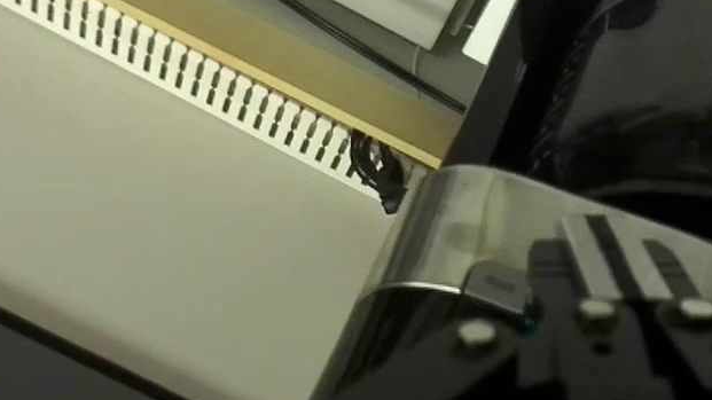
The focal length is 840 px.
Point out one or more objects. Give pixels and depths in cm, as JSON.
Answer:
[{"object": "silver button", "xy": [497, 288], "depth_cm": 21.9}]

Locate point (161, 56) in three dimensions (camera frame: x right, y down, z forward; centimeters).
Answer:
(-14.4, -10.7, 64.6)

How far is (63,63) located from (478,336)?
24.10 inches

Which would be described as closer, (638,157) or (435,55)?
(638,157)

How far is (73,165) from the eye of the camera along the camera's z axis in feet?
1.992

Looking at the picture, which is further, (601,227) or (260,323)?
(260,323)

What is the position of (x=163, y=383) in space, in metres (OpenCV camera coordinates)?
(-0.115, 0.111, 0.525)

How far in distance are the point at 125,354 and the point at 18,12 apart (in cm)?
29.6

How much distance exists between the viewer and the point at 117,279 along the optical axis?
1.841 feet

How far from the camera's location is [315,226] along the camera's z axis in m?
0.633

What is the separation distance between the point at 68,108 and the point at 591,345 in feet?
1.908

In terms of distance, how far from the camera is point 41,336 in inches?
20.70

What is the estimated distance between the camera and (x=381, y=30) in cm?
71.4

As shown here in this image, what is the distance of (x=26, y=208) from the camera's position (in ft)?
1.887

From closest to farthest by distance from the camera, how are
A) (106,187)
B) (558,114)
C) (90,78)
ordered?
(558,114) → (106,187) → (90,78)

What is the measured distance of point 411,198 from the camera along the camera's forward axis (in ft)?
0.872

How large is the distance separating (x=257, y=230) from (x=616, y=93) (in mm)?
351

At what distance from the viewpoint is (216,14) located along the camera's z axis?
0.649 metres
